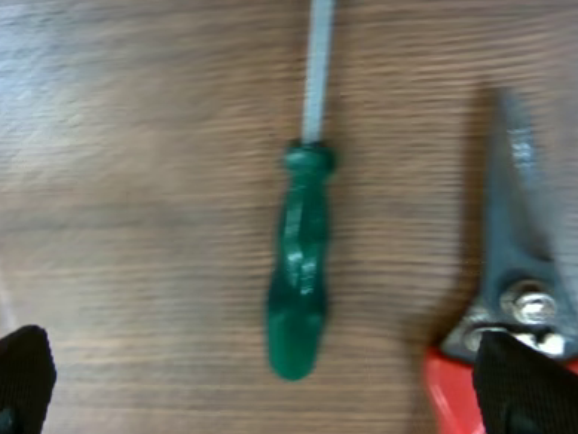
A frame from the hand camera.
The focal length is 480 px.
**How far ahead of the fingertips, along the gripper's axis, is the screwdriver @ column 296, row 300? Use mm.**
The forward offset of the screwdriver @ column 296, row 300 from the gripper's fingertips along the tool axis is 38 mm.

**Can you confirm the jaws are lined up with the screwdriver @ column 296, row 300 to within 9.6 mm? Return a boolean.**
False

